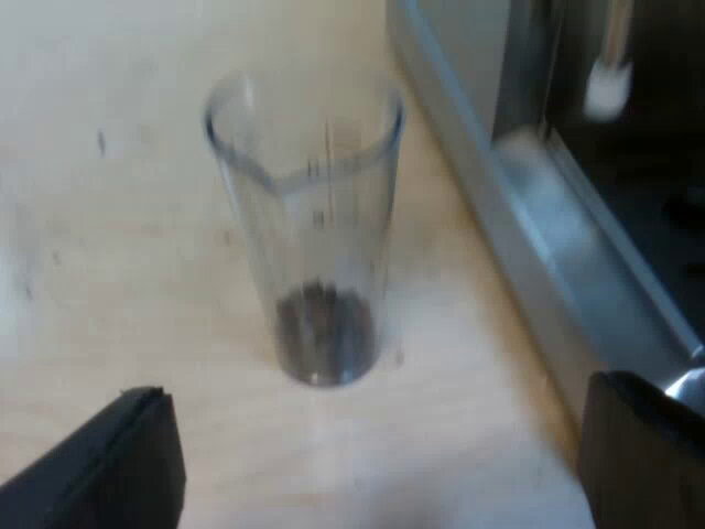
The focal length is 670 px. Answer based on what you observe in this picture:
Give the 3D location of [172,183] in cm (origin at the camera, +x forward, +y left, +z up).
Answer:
(32.8, 9.2, 4.8)

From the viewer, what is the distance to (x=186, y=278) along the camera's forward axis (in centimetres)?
28.6

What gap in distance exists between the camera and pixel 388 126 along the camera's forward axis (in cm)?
18.3

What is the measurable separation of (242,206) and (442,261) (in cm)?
13.3

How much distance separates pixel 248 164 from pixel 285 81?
0.144 ft

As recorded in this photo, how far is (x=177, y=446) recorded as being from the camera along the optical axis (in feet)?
0.392

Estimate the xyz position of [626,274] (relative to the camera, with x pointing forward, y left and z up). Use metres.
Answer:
(0.212, -0.084, 0.002)

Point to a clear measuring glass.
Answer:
[308,220]

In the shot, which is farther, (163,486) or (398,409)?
(398,409)

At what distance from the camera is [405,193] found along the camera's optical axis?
0.322 metres

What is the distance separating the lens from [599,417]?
111 mm

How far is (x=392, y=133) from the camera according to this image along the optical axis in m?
0.168

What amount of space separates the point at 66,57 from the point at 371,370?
291 mm

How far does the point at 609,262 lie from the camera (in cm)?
21.7

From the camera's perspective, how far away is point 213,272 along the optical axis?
0.945 feet

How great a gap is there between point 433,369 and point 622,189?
0.094m

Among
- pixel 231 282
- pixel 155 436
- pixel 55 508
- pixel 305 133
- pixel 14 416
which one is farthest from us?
pixel 231 282

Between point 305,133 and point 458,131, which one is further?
point 458,131
